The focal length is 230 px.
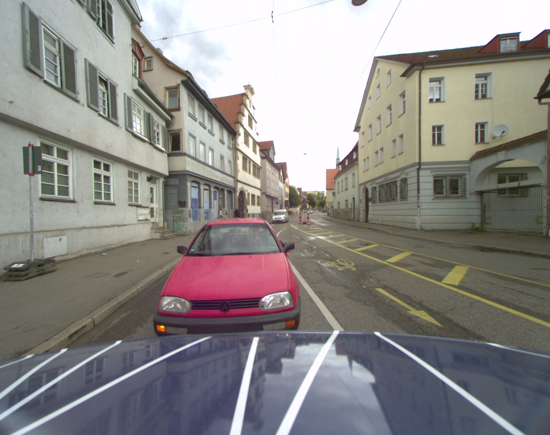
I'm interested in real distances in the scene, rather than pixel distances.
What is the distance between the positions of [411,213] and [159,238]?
54.0ft

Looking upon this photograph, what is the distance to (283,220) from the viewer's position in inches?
1171

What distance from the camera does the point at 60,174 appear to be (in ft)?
21.7

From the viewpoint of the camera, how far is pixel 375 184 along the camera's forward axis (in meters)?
23.4

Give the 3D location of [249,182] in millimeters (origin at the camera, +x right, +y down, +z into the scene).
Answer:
(-3269, -4330, 28337)

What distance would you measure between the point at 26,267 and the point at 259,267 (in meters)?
5.73

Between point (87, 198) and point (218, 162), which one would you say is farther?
point (218, 162)

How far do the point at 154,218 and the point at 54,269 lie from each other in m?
6.83

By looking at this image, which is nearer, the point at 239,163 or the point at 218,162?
the point at 218,162

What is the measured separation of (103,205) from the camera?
823 cm

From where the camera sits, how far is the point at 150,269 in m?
6.13

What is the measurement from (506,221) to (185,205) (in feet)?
67.0

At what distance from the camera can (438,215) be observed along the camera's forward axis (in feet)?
53.4

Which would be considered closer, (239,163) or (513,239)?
(513,239)

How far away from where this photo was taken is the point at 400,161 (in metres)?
18.3

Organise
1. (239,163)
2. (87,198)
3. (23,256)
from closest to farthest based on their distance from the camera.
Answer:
(23,256) < (87,198) < (239,163)

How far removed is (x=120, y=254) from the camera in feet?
27.0

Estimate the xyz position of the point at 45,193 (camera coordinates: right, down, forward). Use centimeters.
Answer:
(-634, -65, 591)

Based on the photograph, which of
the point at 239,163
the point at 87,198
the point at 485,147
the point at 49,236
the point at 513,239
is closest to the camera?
the point at 49,236

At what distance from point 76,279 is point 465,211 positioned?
805 inches

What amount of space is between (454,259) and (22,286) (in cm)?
1160

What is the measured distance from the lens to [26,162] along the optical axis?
4722mm

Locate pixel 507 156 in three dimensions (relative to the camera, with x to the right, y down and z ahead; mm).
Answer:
(12564, -3331, 13635)
